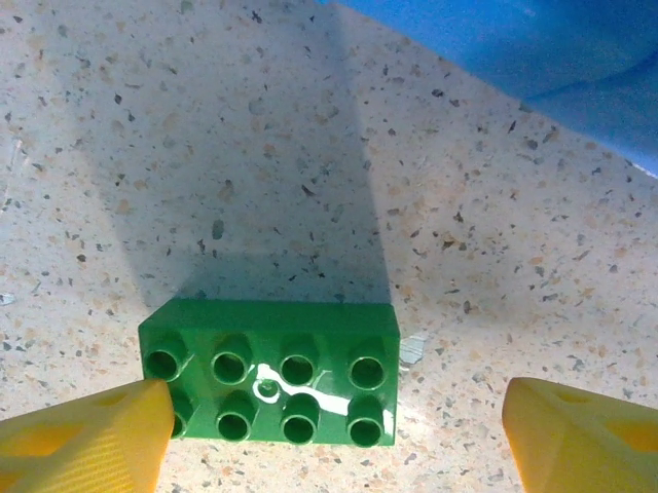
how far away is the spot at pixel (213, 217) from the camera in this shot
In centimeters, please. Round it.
11 cm
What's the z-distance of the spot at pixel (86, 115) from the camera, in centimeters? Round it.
10 cm
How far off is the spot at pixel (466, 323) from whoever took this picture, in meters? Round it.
0.11 m
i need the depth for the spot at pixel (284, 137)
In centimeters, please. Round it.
10 cm
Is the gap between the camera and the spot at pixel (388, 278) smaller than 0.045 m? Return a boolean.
False
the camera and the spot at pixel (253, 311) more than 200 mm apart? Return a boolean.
False
